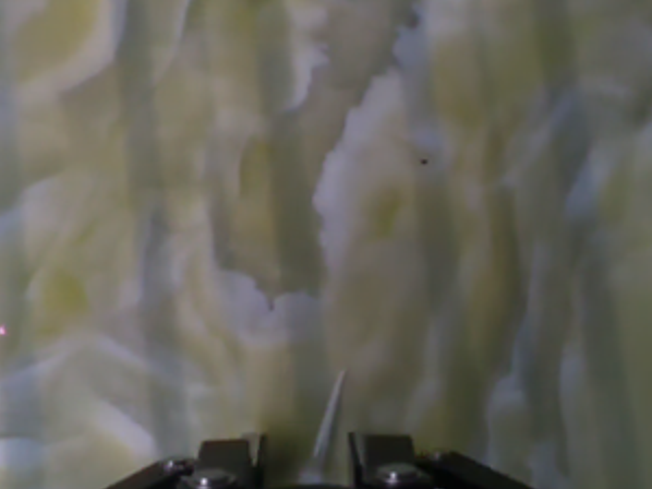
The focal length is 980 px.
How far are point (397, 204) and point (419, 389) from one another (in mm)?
51

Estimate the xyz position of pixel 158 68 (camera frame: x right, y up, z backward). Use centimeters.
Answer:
(-4.8, 5.0, -27.6)

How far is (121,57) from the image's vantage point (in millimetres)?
277

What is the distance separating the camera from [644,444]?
0.269m

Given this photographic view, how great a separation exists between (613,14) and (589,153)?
1.59 inches

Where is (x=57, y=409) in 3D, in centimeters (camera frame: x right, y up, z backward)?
(-7.3, -4.5, -27.2)

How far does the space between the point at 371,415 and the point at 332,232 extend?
51mm

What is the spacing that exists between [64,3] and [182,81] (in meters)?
0.041

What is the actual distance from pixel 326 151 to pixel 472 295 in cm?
5.7

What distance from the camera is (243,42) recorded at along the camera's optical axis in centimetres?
27.6

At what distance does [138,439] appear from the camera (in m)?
0.272

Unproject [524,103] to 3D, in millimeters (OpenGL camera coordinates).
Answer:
(56, 39, -274)

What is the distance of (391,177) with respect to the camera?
274 millimetres

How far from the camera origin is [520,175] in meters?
0.273

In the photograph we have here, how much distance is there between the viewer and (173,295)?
27.3 cm

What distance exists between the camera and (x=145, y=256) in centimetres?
27.4

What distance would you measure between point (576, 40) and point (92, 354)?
0.161 m

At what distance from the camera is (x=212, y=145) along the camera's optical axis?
0.275 meters
